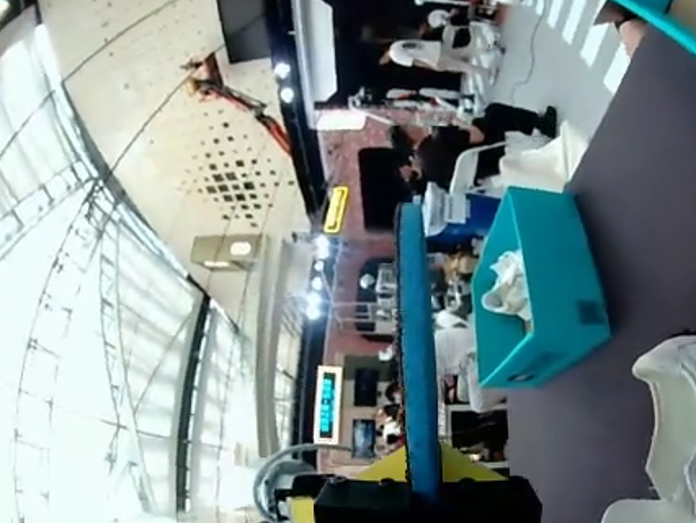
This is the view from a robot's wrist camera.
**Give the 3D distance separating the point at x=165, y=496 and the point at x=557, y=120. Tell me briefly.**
Straight line: 289.4 in.

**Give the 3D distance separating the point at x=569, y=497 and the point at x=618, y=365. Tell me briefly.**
Straight line: 11.8 in.

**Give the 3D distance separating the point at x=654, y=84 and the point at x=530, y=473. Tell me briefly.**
Straight line: 34.1 in.

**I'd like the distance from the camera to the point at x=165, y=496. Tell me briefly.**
Roughly 172.9 in.

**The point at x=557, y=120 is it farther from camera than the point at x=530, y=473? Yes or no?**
yes

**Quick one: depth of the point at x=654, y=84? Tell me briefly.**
Estimated at 11.3 in.

